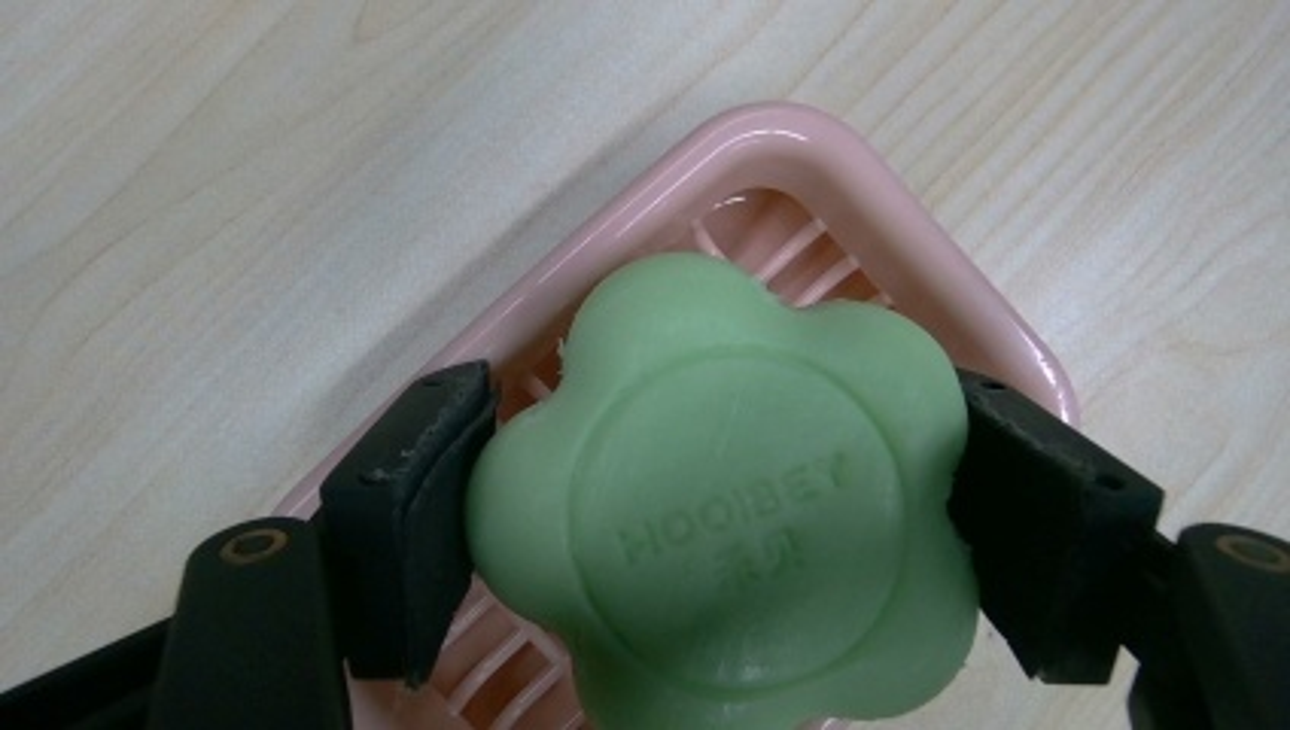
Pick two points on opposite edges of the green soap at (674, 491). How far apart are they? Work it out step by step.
Real size ≈ 5.7 cm
Edge pixels: (470, 491), (947, 491)
Size in pixels = 947 − 470 = 477 px
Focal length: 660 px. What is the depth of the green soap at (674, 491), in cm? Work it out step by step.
Distance = focal length × real size ÷ size in pixels = 660 × 5.7 ÷ 477 = 7.9 cm
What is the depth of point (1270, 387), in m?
0.144
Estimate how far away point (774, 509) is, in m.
0.074
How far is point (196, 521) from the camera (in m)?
0.127
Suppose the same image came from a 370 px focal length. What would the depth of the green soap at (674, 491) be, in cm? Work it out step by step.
Distance = focal length × real size ÷ size in pixels = 370 × 5.7 ÷ 477 = 4.4 cm
